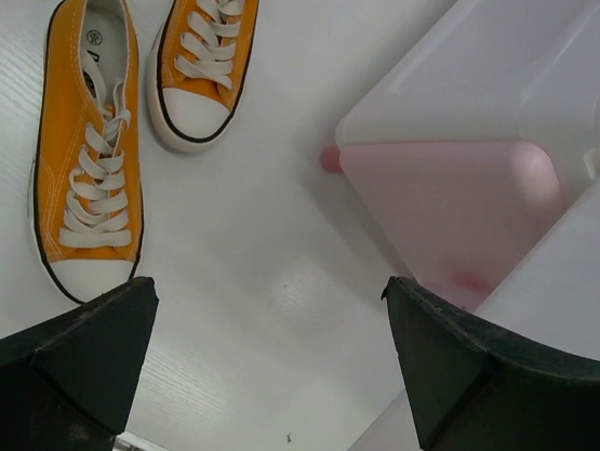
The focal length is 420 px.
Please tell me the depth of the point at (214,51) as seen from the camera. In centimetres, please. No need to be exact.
Around 35 centimetres.

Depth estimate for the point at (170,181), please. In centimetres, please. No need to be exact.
Roughly 40 centimetres from the viewpoint.

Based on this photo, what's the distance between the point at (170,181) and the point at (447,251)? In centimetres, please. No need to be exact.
Best guess: 26 centimetres.

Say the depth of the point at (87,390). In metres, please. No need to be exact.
Estimated at 0.10 metres.

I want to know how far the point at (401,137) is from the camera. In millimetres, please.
Depth: 330 millimetres.

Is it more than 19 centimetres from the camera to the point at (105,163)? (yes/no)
yes

